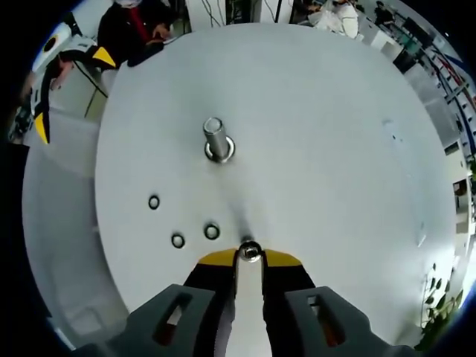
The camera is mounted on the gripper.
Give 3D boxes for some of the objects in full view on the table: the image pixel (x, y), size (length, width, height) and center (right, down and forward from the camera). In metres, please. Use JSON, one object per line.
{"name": "silver metal bolt", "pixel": [219, 148], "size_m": [0.033, 0.024, 0.066], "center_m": [-0.022, -0.034, 0.161]}

